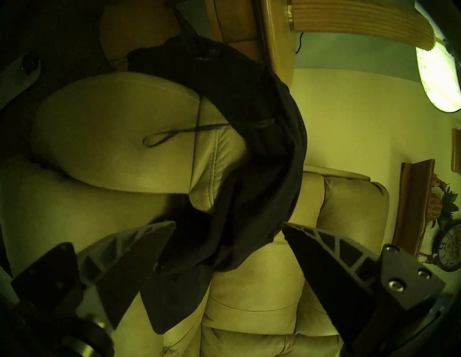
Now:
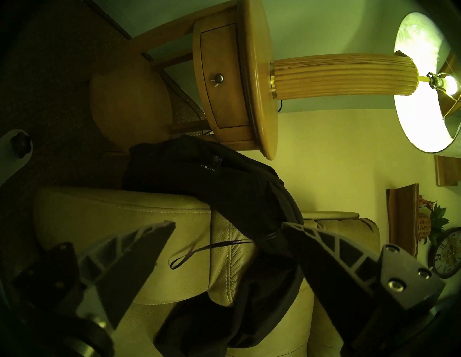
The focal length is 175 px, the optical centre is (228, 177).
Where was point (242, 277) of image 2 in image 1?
[227, 176]
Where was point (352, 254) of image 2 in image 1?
on the gripper
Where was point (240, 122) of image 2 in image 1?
[248, 35]
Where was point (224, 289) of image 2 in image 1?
[206, 188]
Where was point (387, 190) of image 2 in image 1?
[403, 164]
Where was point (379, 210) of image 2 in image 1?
[392, 183]
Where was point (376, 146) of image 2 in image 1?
[397, 116]
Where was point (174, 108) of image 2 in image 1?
hidden
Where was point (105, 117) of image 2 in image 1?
[113, 45]
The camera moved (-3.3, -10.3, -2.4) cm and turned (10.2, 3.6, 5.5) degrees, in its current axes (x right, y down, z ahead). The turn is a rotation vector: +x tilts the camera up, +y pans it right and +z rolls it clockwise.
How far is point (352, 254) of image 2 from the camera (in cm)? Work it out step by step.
Same point in image 1: it moves with the camera, so can't triangulate
Depth by eye ≈ 6.9 cm
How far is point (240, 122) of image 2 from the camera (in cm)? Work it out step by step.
Same point in image 1: (248, 35)
Lens distortion: too large to triangulate
Depth by eye ≈ 38.3 cm
